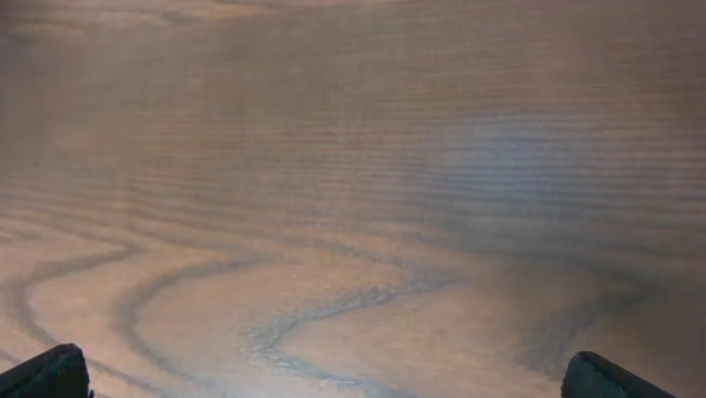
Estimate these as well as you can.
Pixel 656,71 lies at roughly 26.3 centimetres from the camera.
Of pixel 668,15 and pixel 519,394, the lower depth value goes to pixel 519,394.
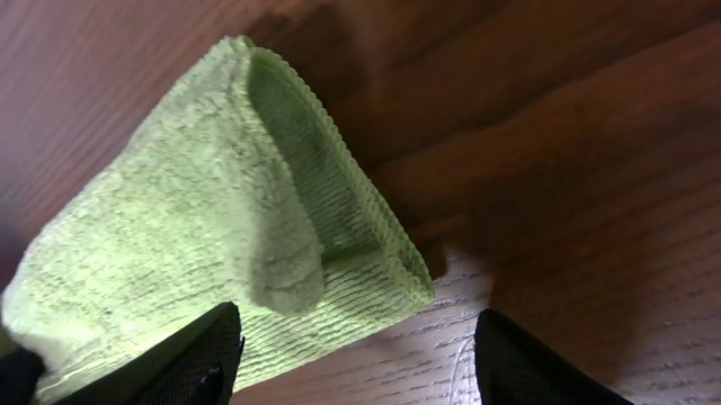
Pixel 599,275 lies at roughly 8.9 centimetres from the camera.
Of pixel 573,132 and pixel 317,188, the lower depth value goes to pixel 573,132.
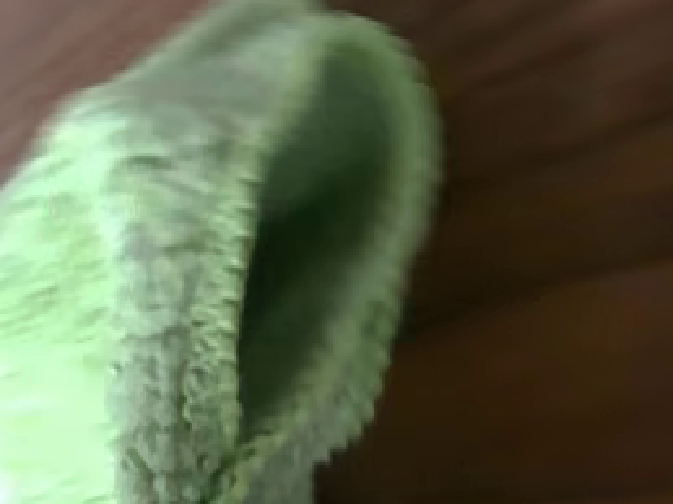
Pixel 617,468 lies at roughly 10.5 centimetres from the camera.
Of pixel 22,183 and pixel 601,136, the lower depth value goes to pixel 601,136.
